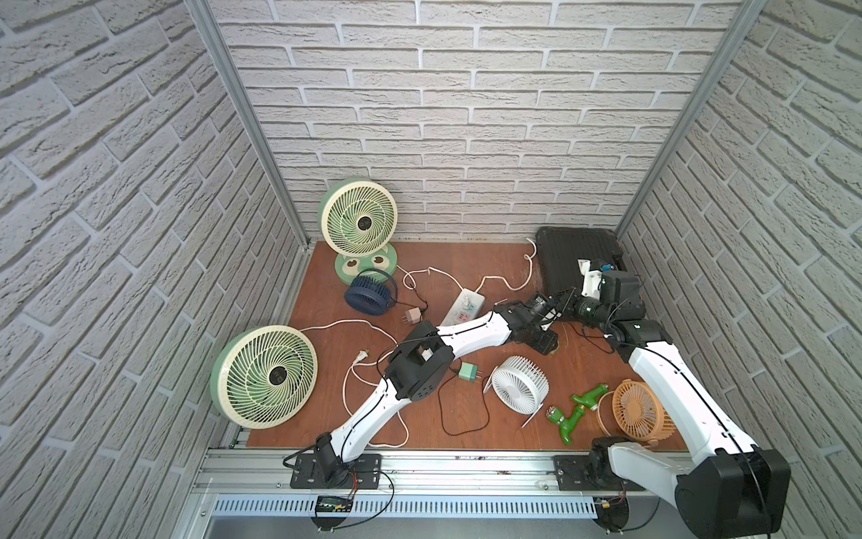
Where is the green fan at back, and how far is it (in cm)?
(358, 216), 93.0 cm
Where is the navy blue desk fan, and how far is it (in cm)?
(367, 294), 92.9 cm
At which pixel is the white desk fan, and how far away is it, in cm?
(519, 385), 76.7 cm
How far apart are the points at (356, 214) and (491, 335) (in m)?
0.523
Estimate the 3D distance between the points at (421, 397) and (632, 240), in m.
0.979
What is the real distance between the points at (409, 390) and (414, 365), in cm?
4.4
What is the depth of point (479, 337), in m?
0.656
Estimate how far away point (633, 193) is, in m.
1.097
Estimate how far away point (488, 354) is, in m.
0.949
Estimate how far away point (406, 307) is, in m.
1.041
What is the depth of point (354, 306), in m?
1.004
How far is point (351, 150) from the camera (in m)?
0.982
